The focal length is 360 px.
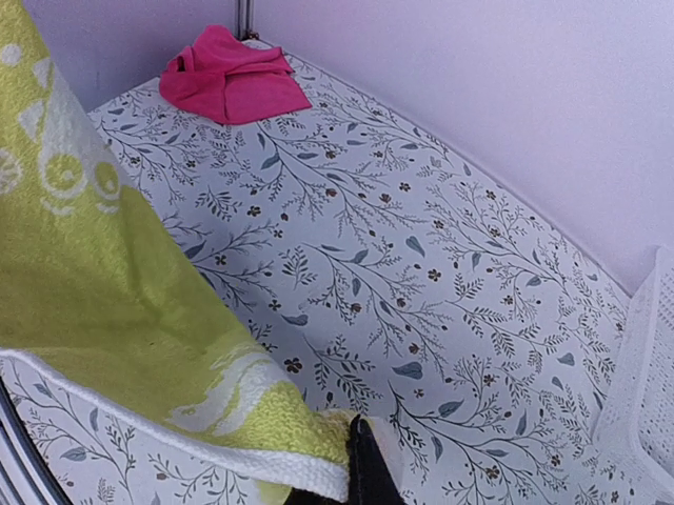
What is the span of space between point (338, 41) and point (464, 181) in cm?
35.5

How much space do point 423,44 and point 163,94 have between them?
0.445 m

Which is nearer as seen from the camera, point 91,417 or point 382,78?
point 91,417

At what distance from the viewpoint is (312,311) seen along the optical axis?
379 millimetres

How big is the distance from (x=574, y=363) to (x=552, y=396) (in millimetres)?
64

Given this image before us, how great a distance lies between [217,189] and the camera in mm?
448

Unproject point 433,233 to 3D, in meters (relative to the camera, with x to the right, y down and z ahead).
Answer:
(0.125, -0.023, 0.463)

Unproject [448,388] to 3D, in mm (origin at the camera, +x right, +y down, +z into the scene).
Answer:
(117, 148, 353)

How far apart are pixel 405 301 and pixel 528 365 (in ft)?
0.573

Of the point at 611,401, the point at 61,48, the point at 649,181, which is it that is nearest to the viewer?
the point at 611,401

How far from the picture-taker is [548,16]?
346 mm

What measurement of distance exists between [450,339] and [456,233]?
0.505ft

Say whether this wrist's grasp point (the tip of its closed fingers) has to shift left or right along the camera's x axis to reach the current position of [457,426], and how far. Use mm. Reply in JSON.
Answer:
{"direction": "right", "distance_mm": 123}

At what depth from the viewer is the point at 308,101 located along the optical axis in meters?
0.575

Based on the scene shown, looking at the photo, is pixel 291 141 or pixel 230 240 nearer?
pixel 230 240

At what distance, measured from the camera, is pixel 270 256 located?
408 mm

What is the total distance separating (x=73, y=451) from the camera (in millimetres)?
250

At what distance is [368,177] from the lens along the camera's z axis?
0.499 metres

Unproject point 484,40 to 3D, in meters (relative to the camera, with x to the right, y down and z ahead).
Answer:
(0.212, -0.304, 0.431)

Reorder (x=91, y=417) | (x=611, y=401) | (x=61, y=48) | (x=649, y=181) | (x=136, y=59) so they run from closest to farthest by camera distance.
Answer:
(x=91, y=417) < (x=611, y=401) < (x=649, y=181) < (x=61, y=48) < (x=136, y=59)

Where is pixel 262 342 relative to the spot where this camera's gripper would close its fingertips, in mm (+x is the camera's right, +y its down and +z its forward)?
(-78, 41, 259)

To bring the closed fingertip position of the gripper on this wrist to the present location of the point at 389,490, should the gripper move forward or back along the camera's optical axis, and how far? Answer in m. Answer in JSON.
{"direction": "back", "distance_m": 0.034}

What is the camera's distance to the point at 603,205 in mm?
448

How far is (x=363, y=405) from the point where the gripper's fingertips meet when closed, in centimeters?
26.1

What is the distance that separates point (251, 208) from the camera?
1.441ft

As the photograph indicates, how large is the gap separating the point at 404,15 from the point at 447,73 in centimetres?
11.8

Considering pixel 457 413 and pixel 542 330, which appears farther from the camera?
pixel 542 330
